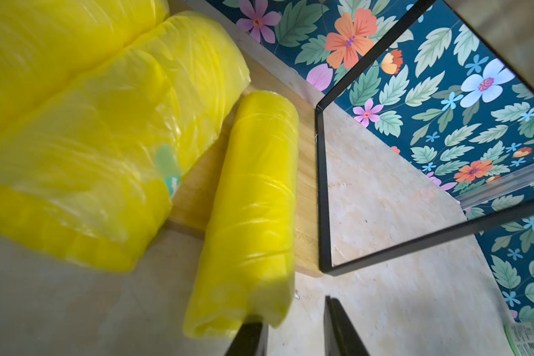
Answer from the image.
- camera range to the shelved yellow roll at (245,279): 9 cm
- gripper line-up move for the shelved yellow roll at (245,279): Left: 2 cm; up: 2 cm
